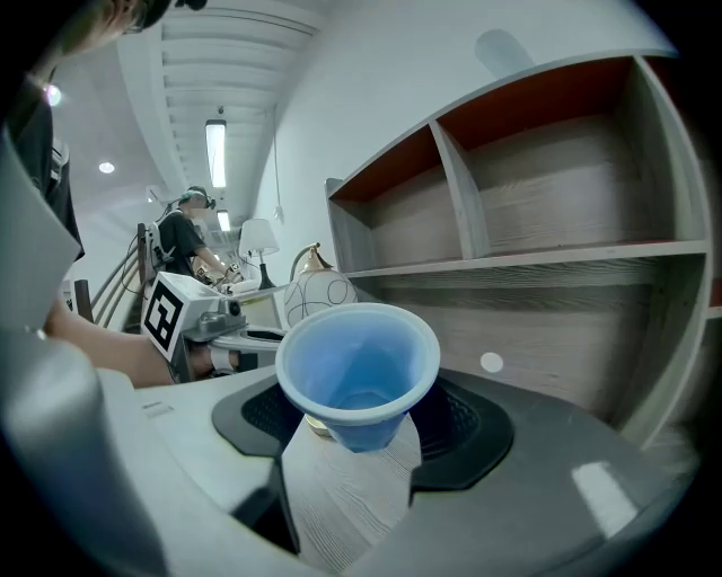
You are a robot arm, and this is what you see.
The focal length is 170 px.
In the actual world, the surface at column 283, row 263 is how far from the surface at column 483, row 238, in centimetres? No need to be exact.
147cm
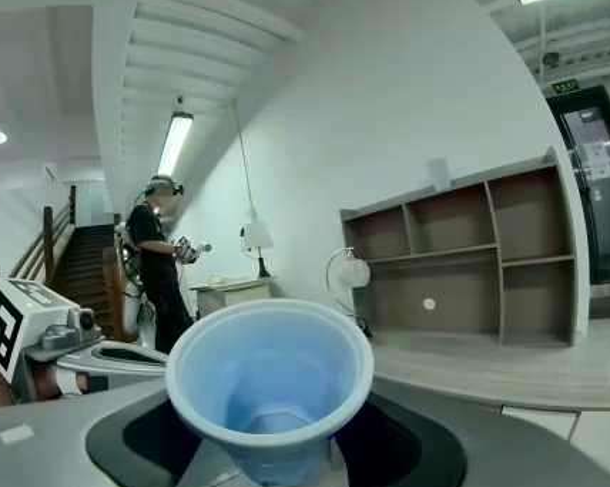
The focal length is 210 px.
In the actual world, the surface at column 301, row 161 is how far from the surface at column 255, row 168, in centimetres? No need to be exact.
56cm
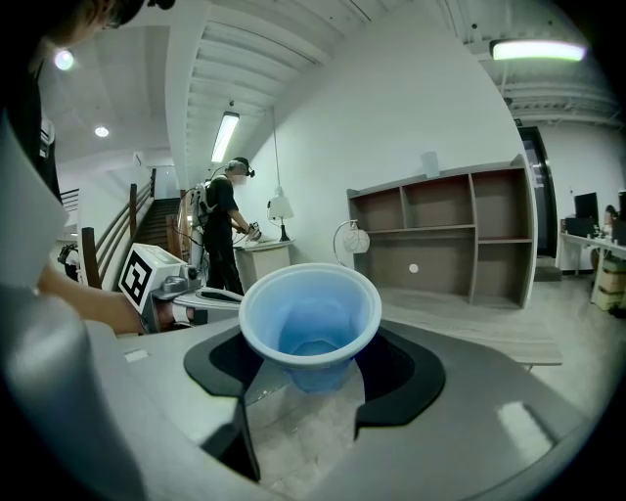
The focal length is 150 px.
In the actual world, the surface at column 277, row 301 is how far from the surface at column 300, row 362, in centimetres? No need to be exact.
5cm
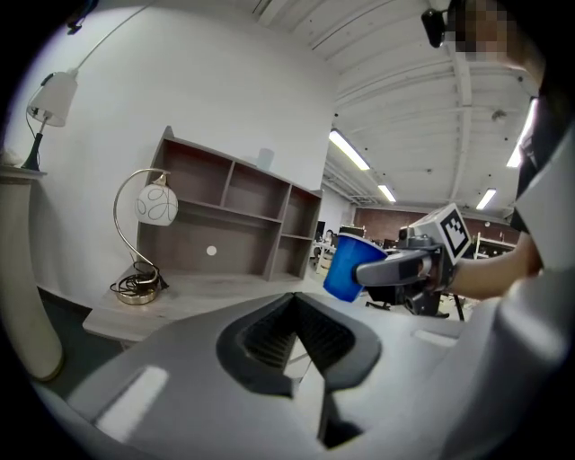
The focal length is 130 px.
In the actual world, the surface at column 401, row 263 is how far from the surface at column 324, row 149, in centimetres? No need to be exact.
111cm
